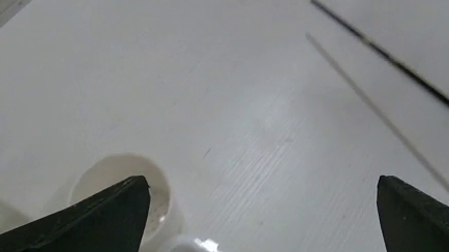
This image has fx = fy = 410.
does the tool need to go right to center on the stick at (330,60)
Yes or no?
Yes
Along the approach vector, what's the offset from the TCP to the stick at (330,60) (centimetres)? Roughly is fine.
27 centimetres
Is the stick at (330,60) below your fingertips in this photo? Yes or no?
No
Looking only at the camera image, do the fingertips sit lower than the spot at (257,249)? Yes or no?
No
